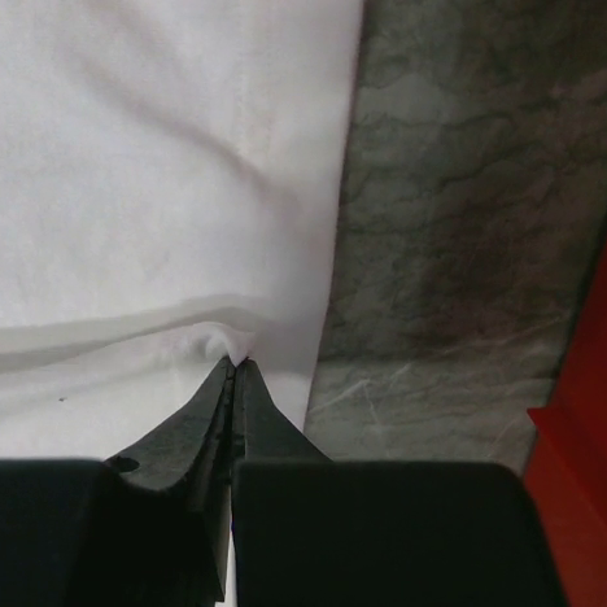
How far the fingers are from the white cloth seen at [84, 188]? Answer: 2.6 inches.
